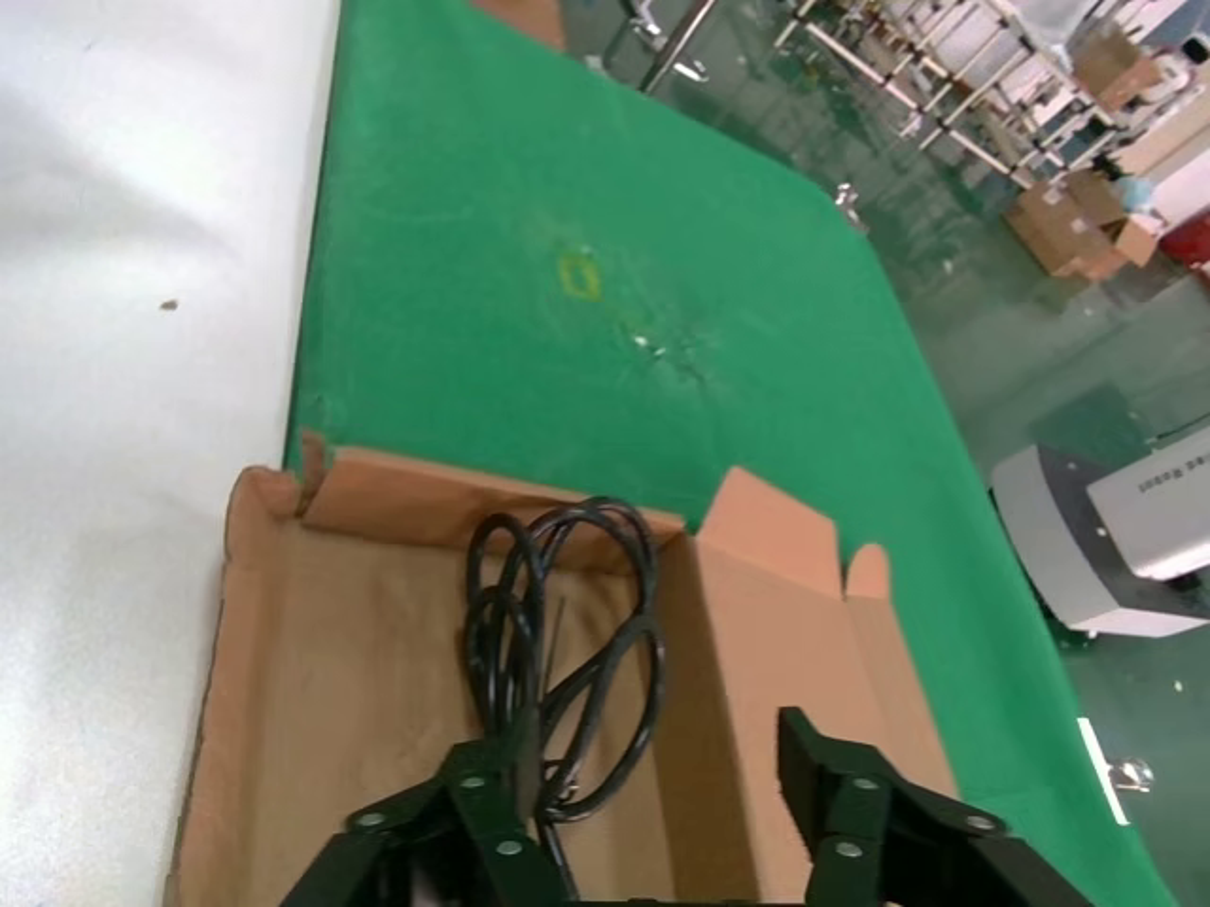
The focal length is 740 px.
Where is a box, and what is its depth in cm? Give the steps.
Pixel: (1116, 70)
Opposite edges: (1085, 40), (1138, 93)
Span in pixels = sqrt((1138 - 1085)^2 + (93 - 40)^2) = 75 px
Physical span ≈ 40.8 cm
Depth = focal length * physical span / span in pixels = 740 * 40.8 / 75 = 402.6 cm
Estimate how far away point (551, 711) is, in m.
0.306
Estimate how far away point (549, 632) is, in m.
0.353
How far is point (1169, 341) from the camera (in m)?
4.732
